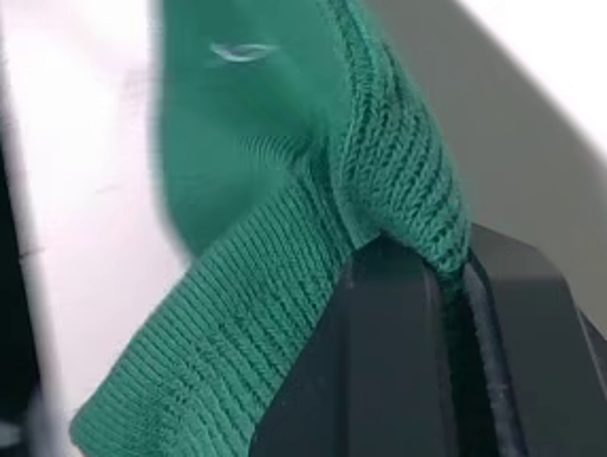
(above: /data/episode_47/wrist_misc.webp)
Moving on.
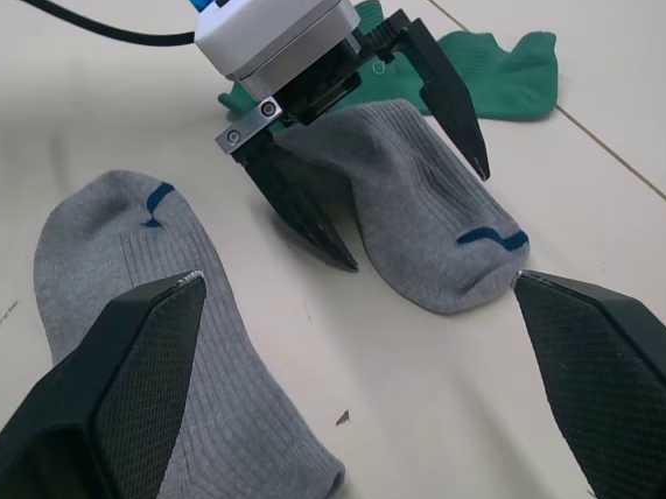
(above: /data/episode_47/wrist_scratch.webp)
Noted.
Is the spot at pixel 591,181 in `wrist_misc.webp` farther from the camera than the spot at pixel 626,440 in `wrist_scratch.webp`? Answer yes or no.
yes
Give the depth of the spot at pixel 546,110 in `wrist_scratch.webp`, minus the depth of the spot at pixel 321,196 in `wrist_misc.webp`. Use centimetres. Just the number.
19.6
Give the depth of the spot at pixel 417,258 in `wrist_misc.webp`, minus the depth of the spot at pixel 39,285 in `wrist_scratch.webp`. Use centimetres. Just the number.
-12.2
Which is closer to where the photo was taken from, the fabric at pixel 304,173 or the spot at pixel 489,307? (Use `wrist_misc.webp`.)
spot at pixel 489,307
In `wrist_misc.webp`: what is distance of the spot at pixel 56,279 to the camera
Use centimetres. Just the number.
19.4
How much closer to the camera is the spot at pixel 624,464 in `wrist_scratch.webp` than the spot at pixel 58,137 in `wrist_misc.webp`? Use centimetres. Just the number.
14.3
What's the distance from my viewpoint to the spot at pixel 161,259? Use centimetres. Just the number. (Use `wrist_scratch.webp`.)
20.4
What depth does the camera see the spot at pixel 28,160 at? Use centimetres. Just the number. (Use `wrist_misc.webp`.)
21.6
